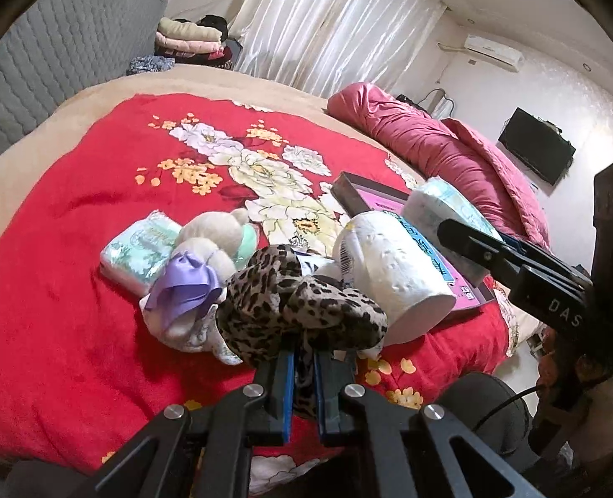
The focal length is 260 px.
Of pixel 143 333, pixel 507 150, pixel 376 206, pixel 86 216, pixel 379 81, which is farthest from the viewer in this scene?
pixel 379 81

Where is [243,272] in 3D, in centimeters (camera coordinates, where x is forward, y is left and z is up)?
(12.8, 3.2, -1.2)

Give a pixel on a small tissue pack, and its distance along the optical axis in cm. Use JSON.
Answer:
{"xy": [140, 253], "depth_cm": 16.7}

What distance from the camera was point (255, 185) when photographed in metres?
0.360

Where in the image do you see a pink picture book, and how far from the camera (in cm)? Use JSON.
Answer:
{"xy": [374, 196], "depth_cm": 50.6}

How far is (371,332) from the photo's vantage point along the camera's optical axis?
3.97 inches

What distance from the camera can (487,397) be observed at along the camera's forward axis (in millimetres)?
219

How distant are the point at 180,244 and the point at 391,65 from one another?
3578mm

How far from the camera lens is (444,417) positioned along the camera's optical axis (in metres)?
0.056

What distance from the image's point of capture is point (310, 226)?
33.1 cm

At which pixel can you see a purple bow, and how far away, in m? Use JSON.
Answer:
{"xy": [184, 284], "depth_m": 0.122}

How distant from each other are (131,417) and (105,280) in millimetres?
106

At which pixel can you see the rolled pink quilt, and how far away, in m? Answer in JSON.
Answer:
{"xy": [429, 140], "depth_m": 0.966}

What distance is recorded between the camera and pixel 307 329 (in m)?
0.103

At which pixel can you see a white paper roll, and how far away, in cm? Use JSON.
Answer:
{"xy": [391, 270], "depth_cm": 22.5}

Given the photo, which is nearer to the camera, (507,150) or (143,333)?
(143,333)

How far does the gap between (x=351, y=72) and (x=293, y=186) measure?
3038 mm

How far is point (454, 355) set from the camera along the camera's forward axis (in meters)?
0.261

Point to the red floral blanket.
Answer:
(77, 232)

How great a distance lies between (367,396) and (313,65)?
123.75 inches

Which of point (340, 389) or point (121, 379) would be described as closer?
point (340, 389)

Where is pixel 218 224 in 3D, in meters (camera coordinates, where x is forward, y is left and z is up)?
(0.171, 0.061, 0.018)

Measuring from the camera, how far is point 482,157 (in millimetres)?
804
